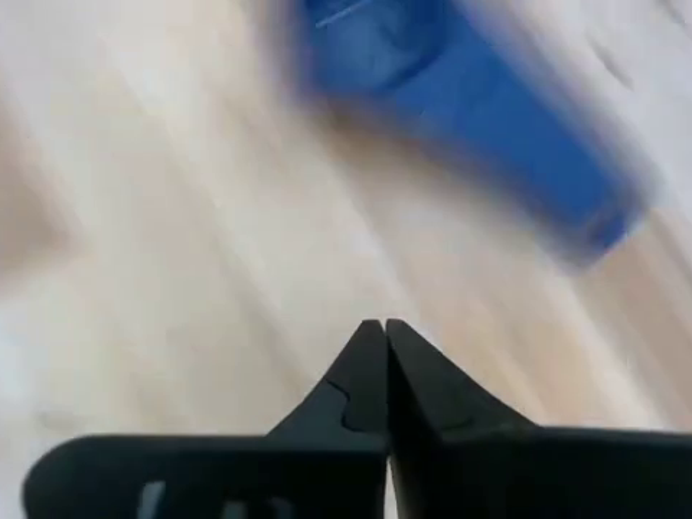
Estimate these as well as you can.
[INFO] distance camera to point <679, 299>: 143mm
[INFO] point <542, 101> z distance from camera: 148mm
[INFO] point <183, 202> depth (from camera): 148mm
